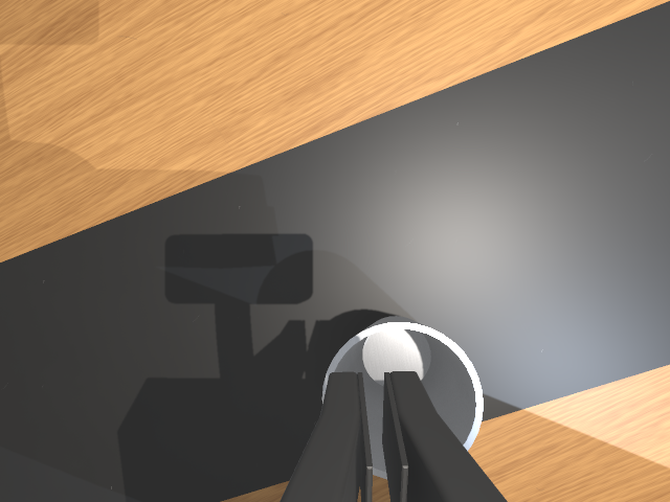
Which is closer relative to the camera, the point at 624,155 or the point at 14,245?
the point at 624,155

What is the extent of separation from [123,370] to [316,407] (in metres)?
0.137

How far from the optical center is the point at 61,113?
31.4 cm

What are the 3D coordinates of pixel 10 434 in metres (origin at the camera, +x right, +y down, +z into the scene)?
(-0.231, 0.131, 0.317)

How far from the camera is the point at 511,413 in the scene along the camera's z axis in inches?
10.96

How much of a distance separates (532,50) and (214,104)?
20.8 cm

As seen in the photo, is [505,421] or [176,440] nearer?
[505,421]

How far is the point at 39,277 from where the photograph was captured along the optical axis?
0.315 m

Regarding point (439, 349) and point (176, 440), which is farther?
point (176, 440)

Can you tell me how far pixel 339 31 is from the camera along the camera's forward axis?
291 millimetres

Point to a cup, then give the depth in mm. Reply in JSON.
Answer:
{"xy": [431, 366], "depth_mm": 275}

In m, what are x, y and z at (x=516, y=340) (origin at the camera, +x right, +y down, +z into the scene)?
(0.113, 0.056, 0.278)

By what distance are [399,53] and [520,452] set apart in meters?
0.264

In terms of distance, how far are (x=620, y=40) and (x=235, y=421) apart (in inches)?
13.53

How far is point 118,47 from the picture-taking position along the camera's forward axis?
309mm

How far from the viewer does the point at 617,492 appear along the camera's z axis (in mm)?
271

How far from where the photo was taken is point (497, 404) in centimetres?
27.9

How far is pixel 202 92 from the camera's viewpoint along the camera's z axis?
0.302 meters
